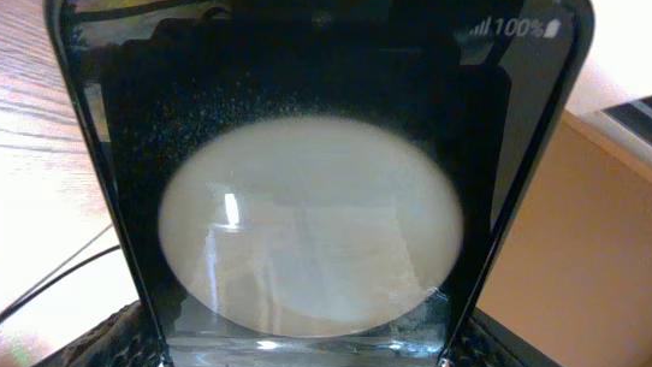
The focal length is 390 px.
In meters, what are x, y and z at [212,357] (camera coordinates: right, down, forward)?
(-0.028, 0.042, 0.094)

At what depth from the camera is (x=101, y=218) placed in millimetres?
300

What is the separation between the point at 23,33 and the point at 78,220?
160 millimetres

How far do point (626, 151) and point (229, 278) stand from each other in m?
0.936

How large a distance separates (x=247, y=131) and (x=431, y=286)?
1.94 inches

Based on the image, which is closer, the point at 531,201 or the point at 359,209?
the point at 359,209

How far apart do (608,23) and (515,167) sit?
0.571m

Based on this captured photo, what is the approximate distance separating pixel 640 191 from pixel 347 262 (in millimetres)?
927

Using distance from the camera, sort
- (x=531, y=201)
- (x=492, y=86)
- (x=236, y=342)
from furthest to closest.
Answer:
1. (x=531, y=201)
2. (x=236, y=342)
3. (x=492, y=86)

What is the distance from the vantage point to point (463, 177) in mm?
66

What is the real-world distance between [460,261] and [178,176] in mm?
55

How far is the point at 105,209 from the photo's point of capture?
0.296 metres

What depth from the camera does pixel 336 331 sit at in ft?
0.290

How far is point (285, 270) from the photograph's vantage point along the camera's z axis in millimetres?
77

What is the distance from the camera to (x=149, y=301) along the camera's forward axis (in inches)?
3.21

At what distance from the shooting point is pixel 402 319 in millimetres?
86

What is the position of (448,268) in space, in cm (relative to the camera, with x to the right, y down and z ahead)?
(2.4, 1.7, 7.8)

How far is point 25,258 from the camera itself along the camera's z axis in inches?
9.98

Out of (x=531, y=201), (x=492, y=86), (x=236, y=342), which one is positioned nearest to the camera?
(x=492, y=86)

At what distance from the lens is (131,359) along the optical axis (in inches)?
3.08

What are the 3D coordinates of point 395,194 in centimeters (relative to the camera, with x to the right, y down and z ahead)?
(1.2, 0.2, 6.8)

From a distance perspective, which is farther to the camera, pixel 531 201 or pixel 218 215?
pixel 531 201

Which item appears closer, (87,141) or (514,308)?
(87,141)
